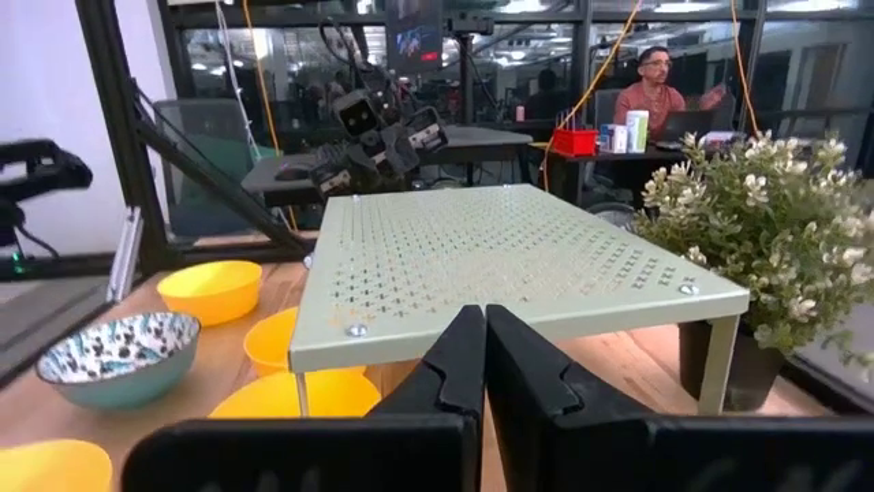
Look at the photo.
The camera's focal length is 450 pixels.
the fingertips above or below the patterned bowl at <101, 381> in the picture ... above
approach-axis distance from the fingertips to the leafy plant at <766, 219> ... 18.1 centimeters
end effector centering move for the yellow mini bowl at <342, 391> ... 9.4 centimeters left and 17.6 centimeters down
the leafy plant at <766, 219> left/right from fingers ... 19.8 centimeters right
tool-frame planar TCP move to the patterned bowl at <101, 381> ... 28.1 centimeters left and 16.3 centimeters down
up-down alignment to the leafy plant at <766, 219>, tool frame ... 2.8 centimeters down
